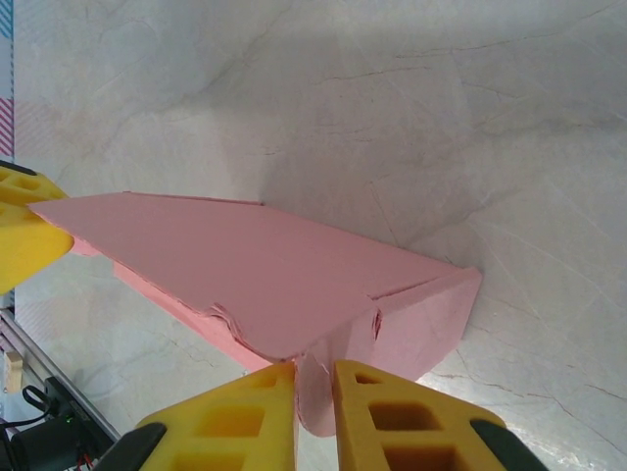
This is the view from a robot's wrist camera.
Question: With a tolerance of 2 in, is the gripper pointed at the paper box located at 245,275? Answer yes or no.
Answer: yes

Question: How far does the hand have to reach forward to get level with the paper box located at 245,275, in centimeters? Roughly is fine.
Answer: 4 cm.

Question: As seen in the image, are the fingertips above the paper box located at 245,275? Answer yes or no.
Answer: No.

